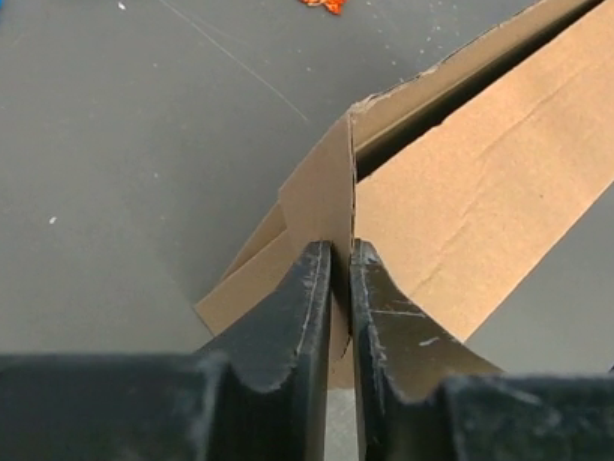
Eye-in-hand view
In the comparison between the spot at (458, 236) and the spot at (221, 167), the closer to the camera is the spot at (458, 236).
In the comparison between the spot at (334, 440) and the spot at (311, 80), the closer to the camera is the spot at (334, 440).
The spot at (170, 215) sits 35.7 cm from the camera.
Looking through the camera, the spot at (164, 245) is about 35.0 cm away.
As the crow flies, the spot at (170, 215) to the spot at (9, 102) is 11.7 cm.
Looking through the camera, the spot at (9, 102) is about 35.2 cm away.
